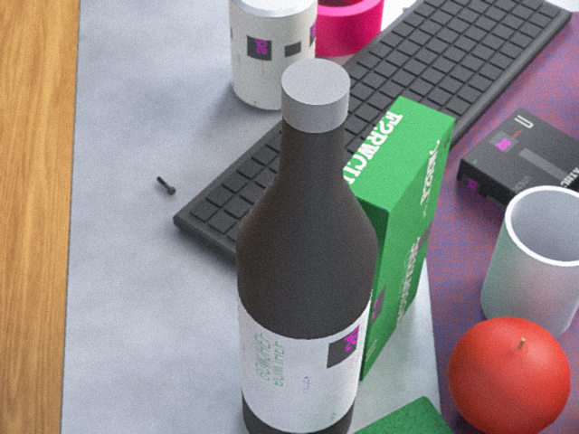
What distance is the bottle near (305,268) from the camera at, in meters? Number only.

0.457

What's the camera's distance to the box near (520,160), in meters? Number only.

0.749

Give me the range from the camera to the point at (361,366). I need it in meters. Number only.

0.632

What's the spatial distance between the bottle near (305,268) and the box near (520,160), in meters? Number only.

0.351

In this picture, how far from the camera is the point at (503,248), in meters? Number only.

0.627

